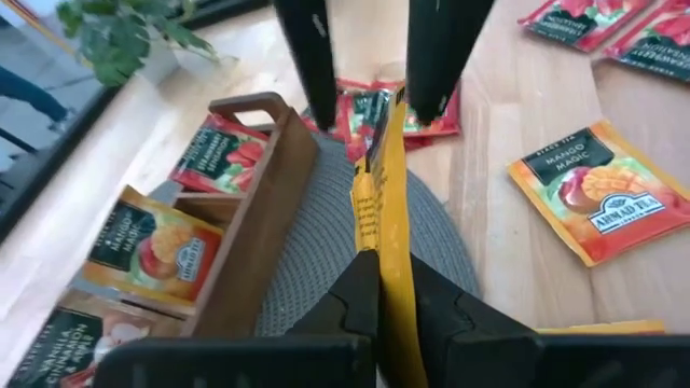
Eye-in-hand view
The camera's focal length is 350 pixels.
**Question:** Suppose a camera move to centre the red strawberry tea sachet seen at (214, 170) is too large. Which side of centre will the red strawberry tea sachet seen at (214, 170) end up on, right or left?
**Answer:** right

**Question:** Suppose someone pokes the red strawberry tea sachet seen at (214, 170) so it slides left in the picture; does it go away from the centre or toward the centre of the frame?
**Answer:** away from the centre

